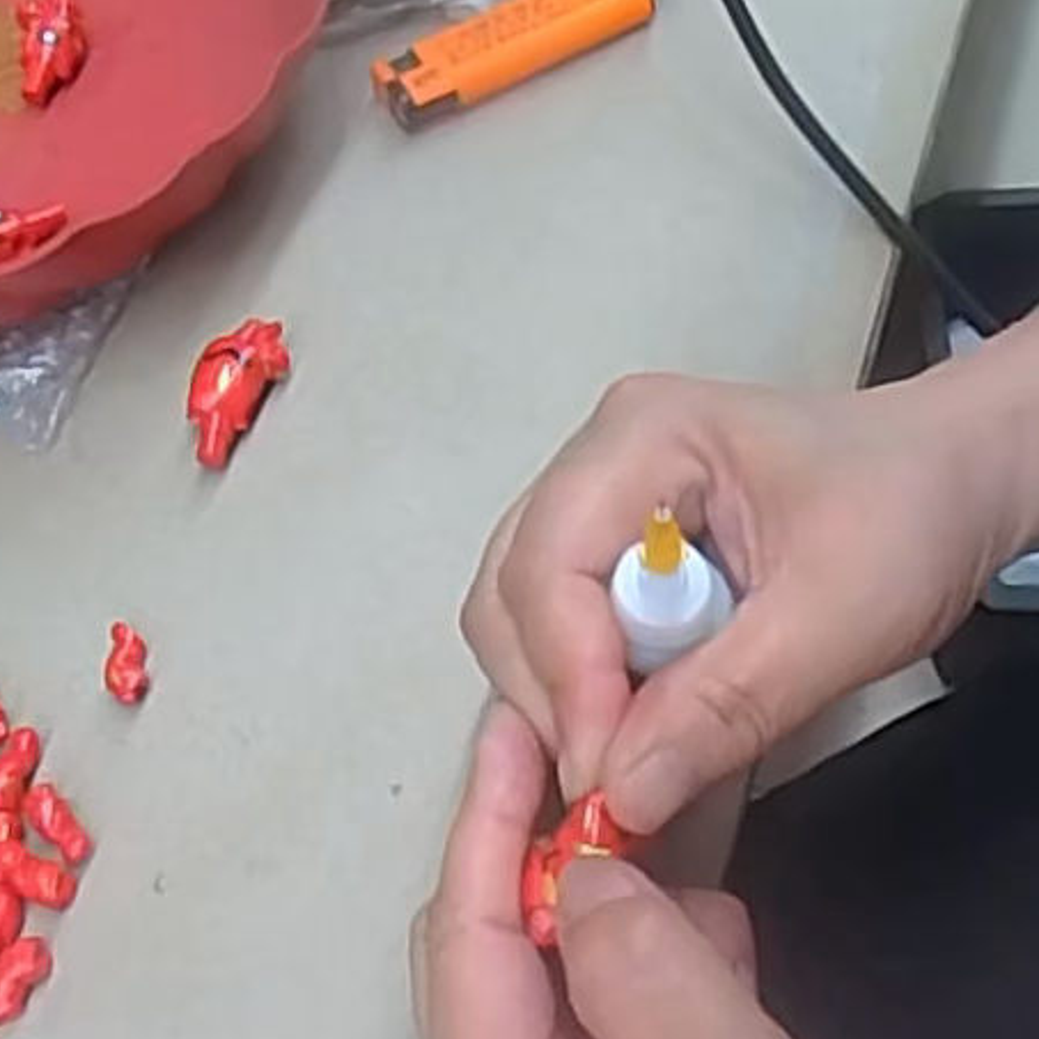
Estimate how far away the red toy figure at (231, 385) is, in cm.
33.1
